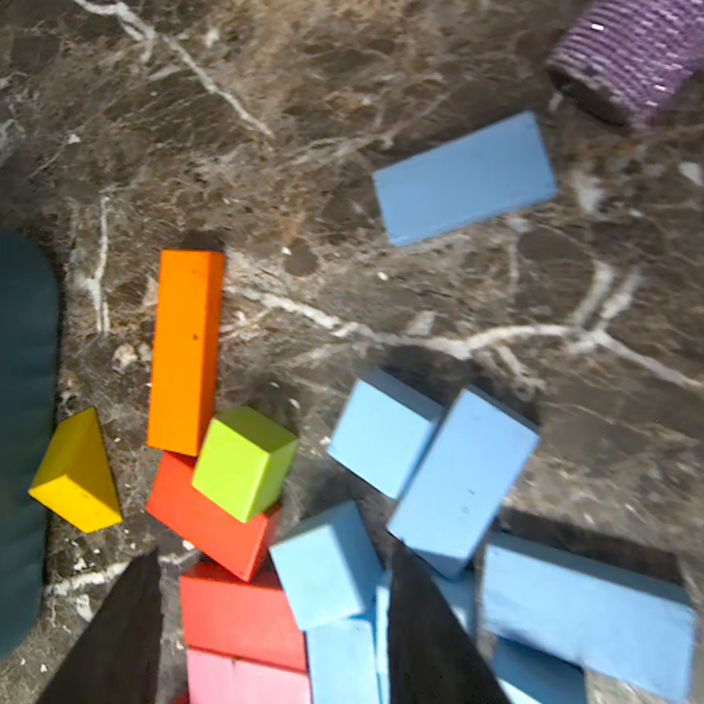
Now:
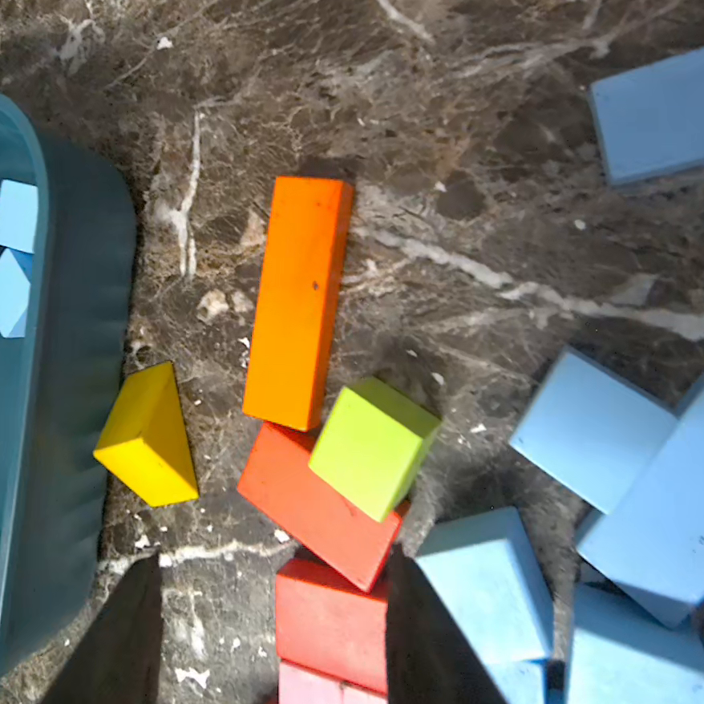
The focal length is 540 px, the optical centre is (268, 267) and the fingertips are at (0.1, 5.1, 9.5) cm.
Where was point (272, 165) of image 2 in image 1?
[162, 238]
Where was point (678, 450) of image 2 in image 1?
[443, 444]
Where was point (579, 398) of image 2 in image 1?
[371, 412]
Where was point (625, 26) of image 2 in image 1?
[401, 124]
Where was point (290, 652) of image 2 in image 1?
[195, 639]
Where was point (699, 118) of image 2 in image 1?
[442, 197]
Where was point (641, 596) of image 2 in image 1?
[431, 557]
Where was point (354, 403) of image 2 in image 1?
[219, 430]
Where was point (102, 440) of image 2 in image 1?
[36, 480]
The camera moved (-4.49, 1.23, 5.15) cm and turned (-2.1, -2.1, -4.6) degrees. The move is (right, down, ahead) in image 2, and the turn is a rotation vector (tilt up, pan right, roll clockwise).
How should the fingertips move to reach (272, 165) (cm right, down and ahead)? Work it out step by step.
In image 1: (162, 238)
Lens distortion: small
With the camera's turn undone = (162, 238) rotated by (2.1, 2.1, 4.6) degrees = (186, 211)
Shift in x = 186 - 272 = -86 px
Pixels from centre = 186 - 268 = -82 px
Depth = (focal length · move right - pixels from centre · move ahead) / shift = (540 · (-4.49) - (-82) · 5.15) / (-86) = (-2424.6 - (-422.3)) / (-86) = -2002.3 / (-86) = 23.3 cm
Right of the camera ≈ 0.2 cm
Down from the camera ≈ -4.1 cm
From the fingertips = (right, down, depth) - fingertips = (0.2, -4.1, 23.3) - (0.1, 5.1, 9.5) = (0.1, -9.2, 13.8) cm
Would closing now pinch that exact spot? no
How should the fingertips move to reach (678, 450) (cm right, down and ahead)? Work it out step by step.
In image 1: (443, 444)
Lens distortion: small
With the camera's turn undone = (443, 444) rotated by (2.1, 2.1, 4.6) degrees = (449, 439)
Shift in x = 449 - 678 = -229 px
Pixels from centre = 449 - 268 = 181 px
Depth = (focal length · move right - pixels from centre · move ahead) / shift = (540 · (-4.49) - 181 · 5.15) / (-229) = (-2424.6 - 932.15) / (-229) = -3356.75 / (-229) = 14.7 cm
Right of the camera ≈ 11.2 cm
Down from the camera ≈ 4.6 cm
From the fingertips = (right, down, depth) - fingertips = (11.2, 4.6, 14.7) - (0.1, 5.1, 9.5) = (11.1, -0.5, 5.2) cm
Would closing now pinch that exact spot? no
